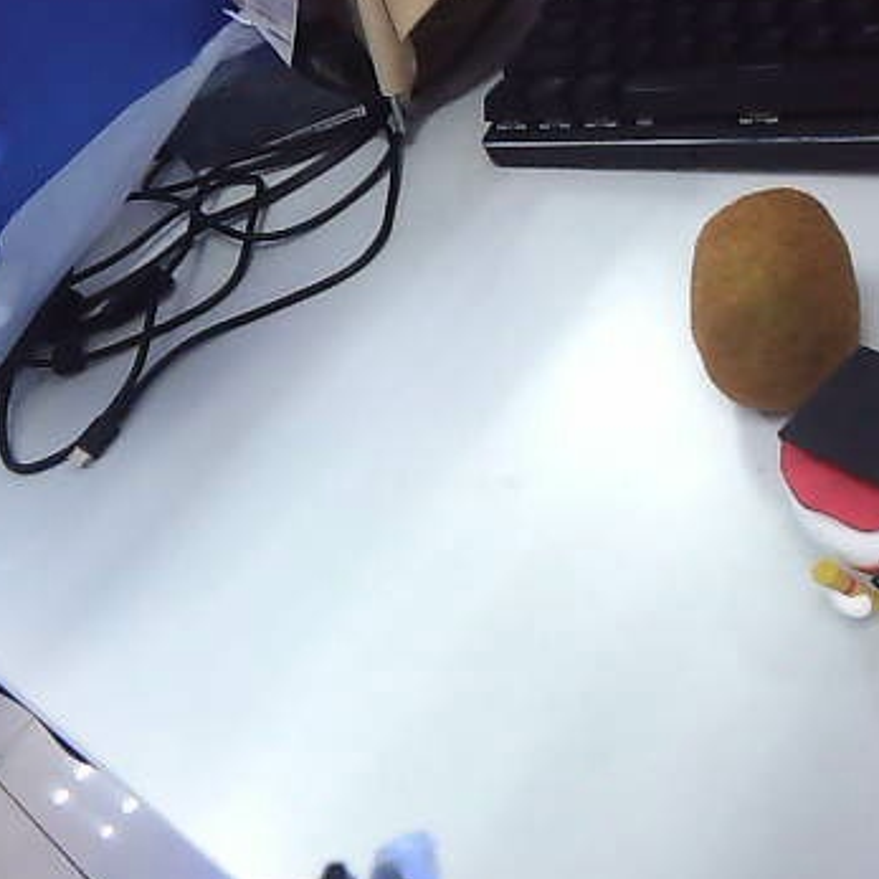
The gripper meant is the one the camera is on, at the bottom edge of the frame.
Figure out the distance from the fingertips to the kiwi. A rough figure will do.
28cm.
